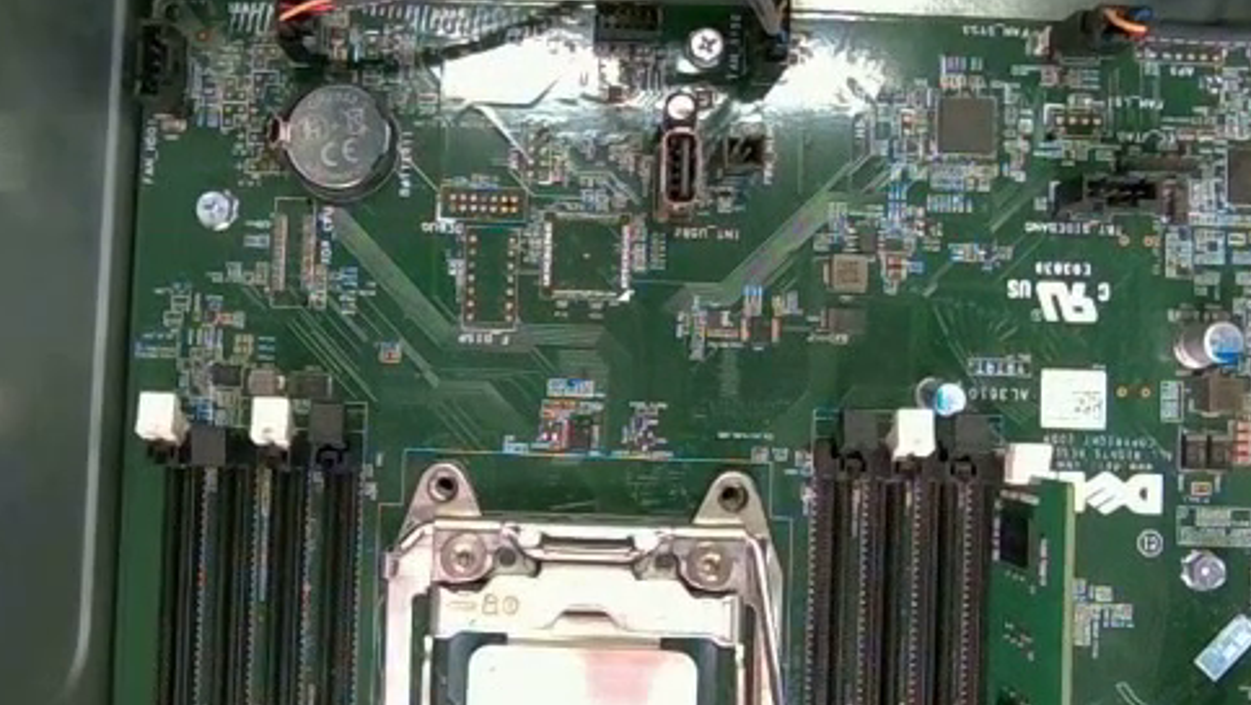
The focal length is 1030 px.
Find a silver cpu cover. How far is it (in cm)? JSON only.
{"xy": [540, 628], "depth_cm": 19.1}
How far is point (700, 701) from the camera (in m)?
0.193
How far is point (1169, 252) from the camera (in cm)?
20.1
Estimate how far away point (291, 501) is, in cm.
19.4
